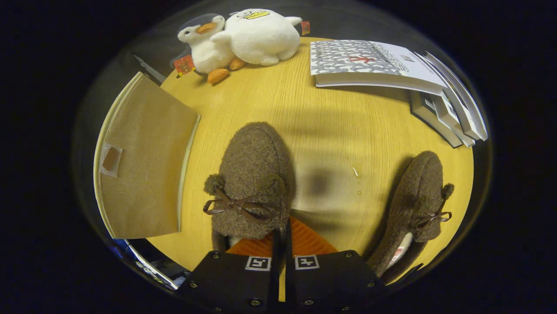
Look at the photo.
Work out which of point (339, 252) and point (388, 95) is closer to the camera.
Point (339, 252)
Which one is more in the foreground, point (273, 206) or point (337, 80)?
Point (273, 206)
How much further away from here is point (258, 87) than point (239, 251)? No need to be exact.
About 6 inches
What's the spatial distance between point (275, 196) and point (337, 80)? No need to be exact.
About 8 inches
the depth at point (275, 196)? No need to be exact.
About 5 inches
